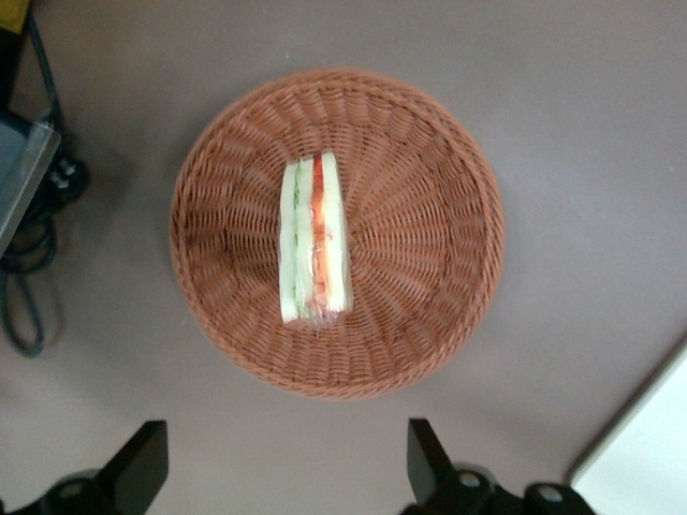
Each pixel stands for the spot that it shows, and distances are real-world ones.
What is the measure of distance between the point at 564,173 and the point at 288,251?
0.887 ft

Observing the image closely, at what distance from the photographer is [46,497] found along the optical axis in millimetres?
96

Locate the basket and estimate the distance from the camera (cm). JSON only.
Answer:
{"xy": [429, 279], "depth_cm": 40.9}

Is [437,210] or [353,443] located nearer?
[437,210]

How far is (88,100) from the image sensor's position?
39.9 centimetres

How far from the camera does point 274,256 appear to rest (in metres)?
0.409

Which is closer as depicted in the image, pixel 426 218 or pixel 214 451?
pixel 426 218

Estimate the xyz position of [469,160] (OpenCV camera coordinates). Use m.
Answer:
(0.099, -0.083, 0.335)

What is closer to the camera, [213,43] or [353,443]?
[213,43]

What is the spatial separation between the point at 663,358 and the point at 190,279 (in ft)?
1.586

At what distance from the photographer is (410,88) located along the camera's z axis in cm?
32.9

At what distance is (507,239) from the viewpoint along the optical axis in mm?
409

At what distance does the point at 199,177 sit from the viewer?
14.33 inches

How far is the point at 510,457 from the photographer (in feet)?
1.538

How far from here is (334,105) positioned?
35.6 cm

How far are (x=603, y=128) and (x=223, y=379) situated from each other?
18.10 inches

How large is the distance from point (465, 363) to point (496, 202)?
0.609 feet

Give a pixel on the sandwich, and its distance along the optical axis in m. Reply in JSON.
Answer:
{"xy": [315, 239], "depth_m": 0.324}

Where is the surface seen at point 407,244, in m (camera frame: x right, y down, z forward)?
(0.058, -0.018, 0.398)
